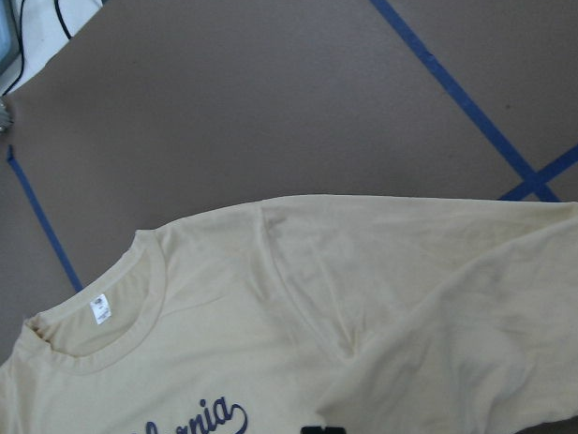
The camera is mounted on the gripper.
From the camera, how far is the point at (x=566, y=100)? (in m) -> around 0.319 m
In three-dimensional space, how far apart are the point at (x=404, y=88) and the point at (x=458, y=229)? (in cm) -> around 12.3 cm
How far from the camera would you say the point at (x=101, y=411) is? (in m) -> around 0.424 m
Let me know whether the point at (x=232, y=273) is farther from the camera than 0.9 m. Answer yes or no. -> no
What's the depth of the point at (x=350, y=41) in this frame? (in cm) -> around 37.4 cm
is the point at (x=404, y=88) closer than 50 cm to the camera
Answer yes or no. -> yes
